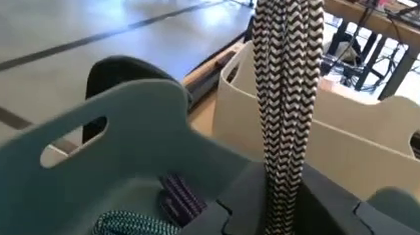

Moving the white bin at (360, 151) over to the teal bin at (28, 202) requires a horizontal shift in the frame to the left.
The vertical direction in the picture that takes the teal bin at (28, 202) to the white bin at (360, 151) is up.
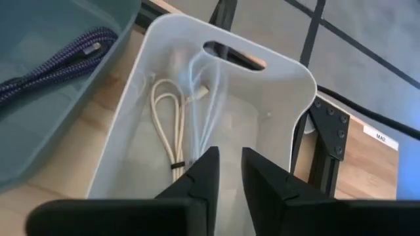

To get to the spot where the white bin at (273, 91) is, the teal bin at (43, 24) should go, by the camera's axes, 0.213 m to the right, 0.060 m down and 0.012 m forward.
